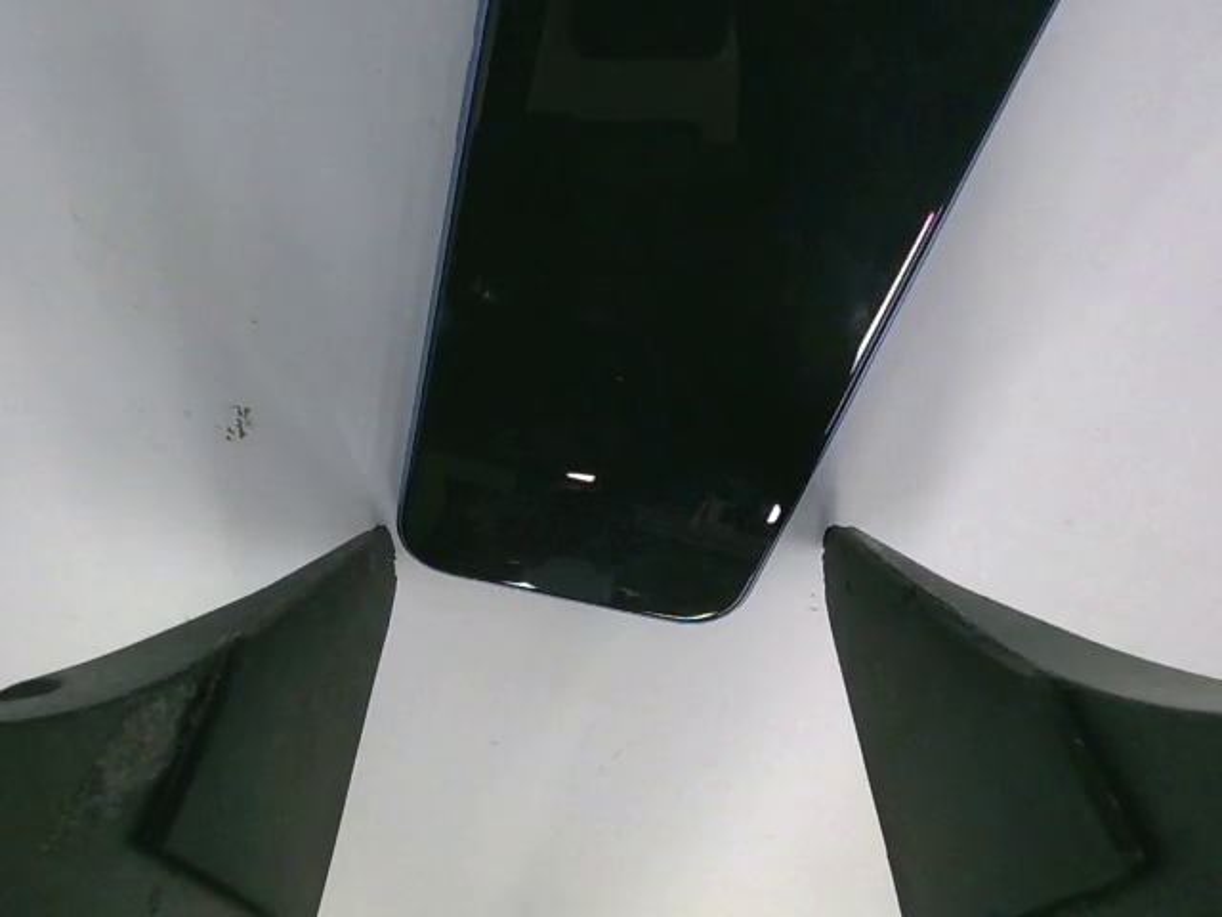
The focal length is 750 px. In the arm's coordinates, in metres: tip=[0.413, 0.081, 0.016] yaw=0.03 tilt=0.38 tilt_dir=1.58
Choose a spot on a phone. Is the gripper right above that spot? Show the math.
Phone: pixel (707, 287)
Spot straight below the gripper: (608, 552)
Gap right in the picture ≈ 0.016 m
Gap up in the picture ≈ 0.055 m
Picture right, in the arm's axes = (cos(yaw), sin(yaw)) = (cos(0.03), sin(0.03)) = (1.000, 0.030)
Picture up, in the arm's axes = (-sin(yaw), cos(yaw)) = (-0.030, 1.000)
Move = gap right * picture right + gap up * picture up = 0.016 * (1.000, 0.030) + 0.055 * (-0.030, 1.000) = (0.014, 0.055) m
Target = tip + move = (0.413, 0.081) + (0.014, 0.055) = (0.427, 0.136) m
Length of the move = sqrt(0.014^2 + 0.055^2) = 0.057 m
Lined up (within 0.02 m)? 0.057 >= 0.02, so no
